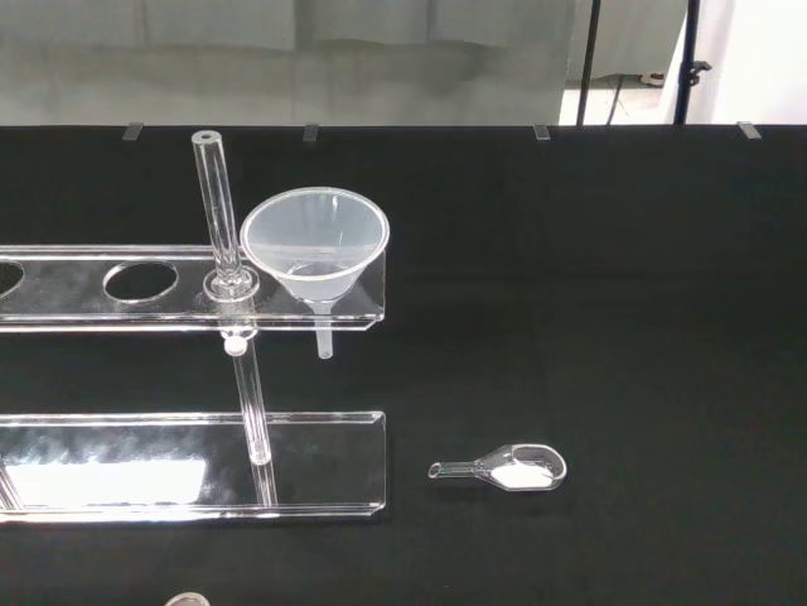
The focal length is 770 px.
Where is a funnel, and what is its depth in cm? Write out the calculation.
Position in the image: (313, 244)
Edge pixels: (284, 288), (385, 215)
Size in the image = √((385 − 284)² + (288 − 215)²) = 125 px
Physical size ≈ 7.6 cm
Depth = focal length × physical size ÷ size in the image = 770 × 7.6 ÷ 125 = 46.8 cm
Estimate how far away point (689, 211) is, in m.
0.902
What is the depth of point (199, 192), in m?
0.911
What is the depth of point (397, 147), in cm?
100.3
